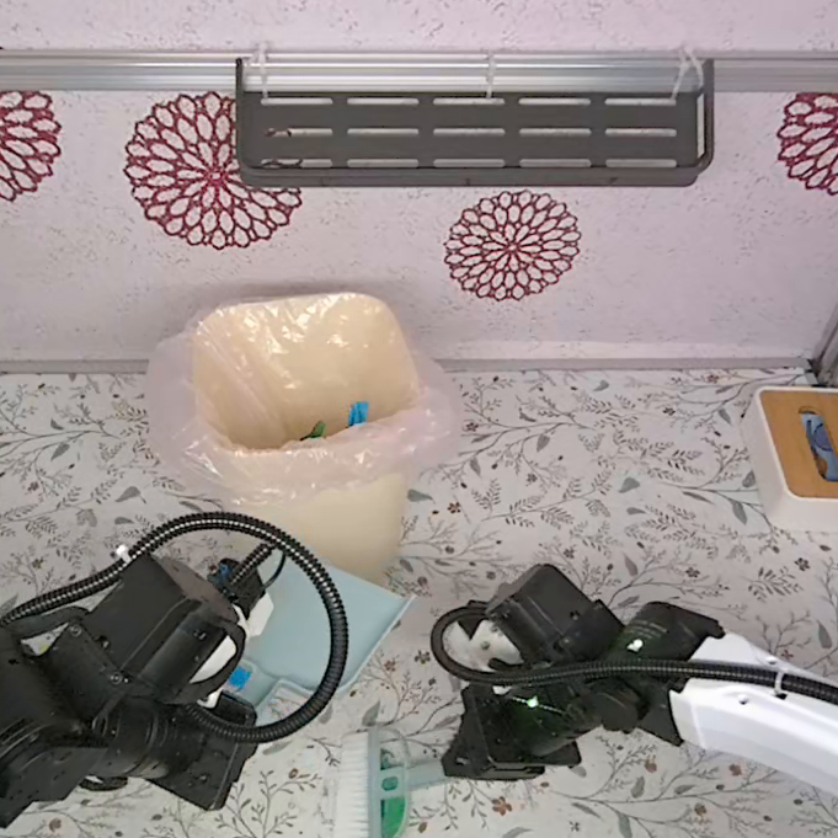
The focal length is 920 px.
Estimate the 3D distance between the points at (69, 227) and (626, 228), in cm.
68.0
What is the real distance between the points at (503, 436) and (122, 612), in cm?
75.9
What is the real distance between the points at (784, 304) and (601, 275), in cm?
25.6
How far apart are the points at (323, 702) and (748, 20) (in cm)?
82.3
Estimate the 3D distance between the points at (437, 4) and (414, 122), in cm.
11.2
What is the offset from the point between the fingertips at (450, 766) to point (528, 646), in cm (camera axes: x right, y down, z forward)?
4.4, -13.1, -12.8
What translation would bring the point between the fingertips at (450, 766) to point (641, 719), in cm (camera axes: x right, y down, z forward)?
10.2, -10.1, -20.8
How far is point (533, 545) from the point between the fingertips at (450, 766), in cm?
33.7
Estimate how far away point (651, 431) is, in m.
1.177
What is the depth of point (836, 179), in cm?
107.2
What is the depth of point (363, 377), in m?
0.956
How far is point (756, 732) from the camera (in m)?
0.540
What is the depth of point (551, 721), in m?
0.687
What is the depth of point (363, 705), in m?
0.938
